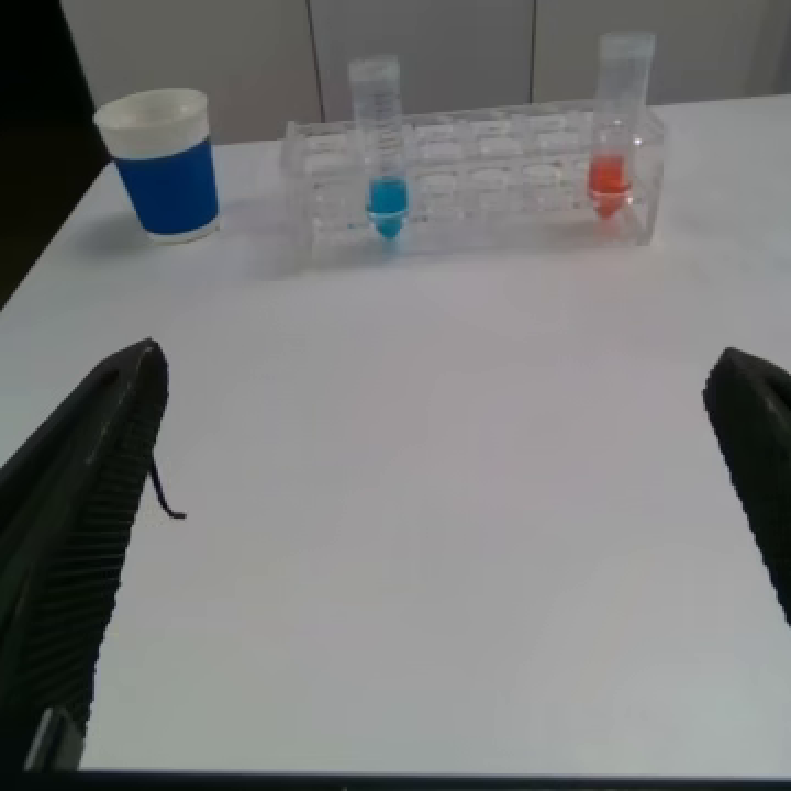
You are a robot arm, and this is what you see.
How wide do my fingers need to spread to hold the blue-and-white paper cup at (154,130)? 6.5 centimetres
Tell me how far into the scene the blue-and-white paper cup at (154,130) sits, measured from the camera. 46.6 centimetres
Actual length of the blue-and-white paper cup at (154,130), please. 10.7 centimetres
